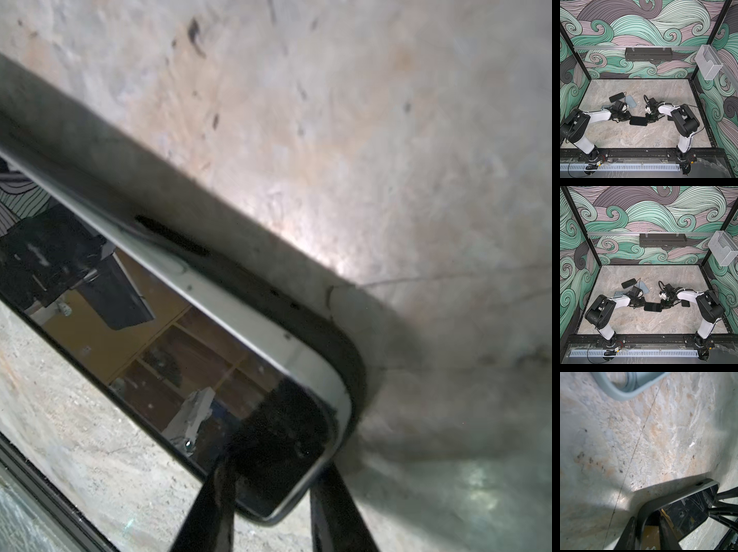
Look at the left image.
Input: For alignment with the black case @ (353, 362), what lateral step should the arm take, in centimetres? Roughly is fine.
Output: Probably 2cm right.
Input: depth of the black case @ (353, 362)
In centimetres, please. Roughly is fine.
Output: 7cm.
